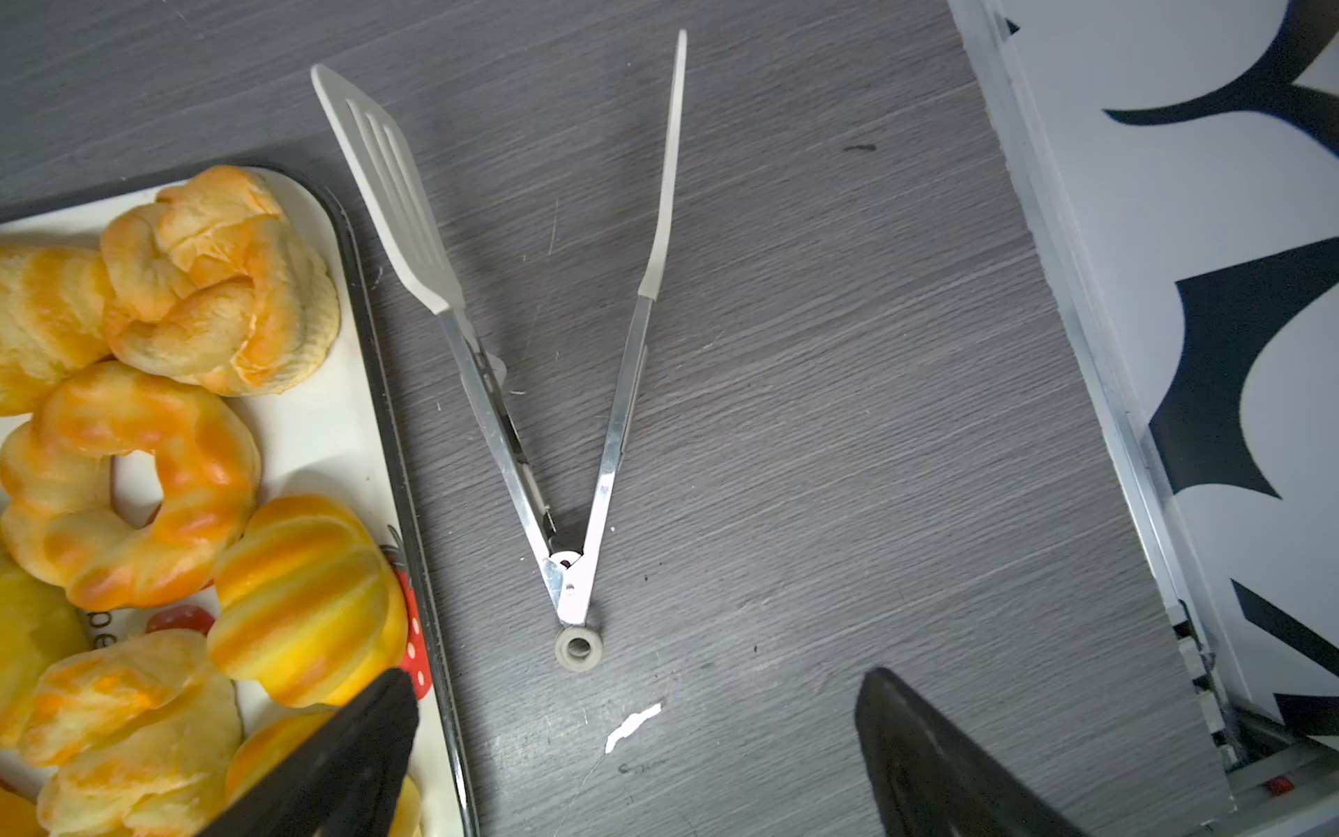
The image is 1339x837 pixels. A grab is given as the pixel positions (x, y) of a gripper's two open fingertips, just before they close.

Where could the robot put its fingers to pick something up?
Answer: [[467, 414], [529, 390]]

